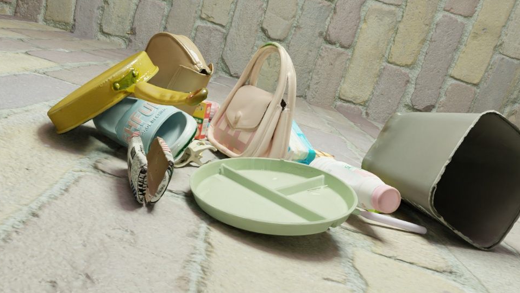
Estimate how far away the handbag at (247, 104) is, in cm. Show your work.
Opposite edges: (270, 42), (270, 158)
Physical size ≈ 22.2 cm
Apparent size = 158 - 42 = 116 px
Focal length ≈ 500 px
Depth = focal length × physical size / apparent size = 500 × 22.2 / 116 = 95.7 cm
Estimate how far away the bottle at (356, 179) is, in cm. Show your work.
Opposite edges: (316, 156), (396, 210)
Physical size ≈ 15.8 cm
Apparent size = √((396 - 316)² + (210 - 156)²) = 97 px
Depth = focal length × physical size / apparent size = 500 × 15.8 / 97 = 81.4 cm
